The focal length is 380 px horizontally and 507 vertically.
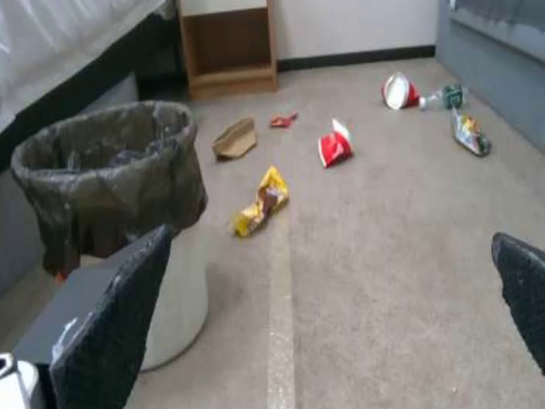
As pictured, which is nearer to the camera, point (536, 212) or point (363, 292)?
point (363, 292)

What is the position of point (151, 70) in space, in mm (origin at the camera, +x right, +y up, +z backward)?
(-585, 484, -1861)

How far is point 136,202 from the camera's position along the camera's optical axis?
0.462 meters

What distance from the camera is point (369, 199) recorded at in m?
0.896

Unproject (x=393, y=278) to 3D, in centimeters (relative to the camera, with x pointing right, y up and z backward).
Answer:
(21.9, -10.0, -67.1)

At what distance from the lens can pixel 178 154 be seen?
1.624ft

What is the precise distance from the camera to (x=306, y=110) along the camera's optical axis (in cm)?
144.1

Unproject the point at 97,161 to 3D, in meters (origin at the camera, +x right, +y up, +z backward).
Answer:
(-0.293, 0.054, -0.642)

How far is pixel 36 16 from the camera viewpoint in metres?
0.752

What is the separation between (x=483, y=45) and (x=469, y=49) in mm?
121

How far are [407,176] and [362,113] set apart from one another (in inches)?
17.33

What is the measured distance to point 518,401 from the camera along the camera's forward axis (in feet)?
1.501

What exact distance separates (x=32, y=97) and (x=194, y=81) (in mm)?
984

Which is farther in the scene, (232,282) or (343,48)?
(343,48)

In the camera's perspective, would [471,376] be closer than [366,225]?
Yes

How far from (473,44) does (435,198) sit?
30.87 inches

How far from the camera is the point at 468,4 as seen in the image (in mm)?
1374

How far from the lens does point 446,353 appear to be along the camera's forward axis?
530 millimetres

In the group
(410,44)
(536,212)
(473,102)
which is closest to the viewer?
(536,212)

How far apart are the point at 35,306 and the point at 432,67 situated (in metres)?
1.703

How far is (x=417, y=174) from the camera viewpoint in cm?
96.7

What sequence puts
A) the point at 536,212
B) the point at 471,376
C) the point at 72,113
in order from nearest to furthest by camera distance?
the point at 471,376, the point at 536,212, the point at 72,113

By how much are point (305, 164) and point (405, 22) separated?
1.107 meters
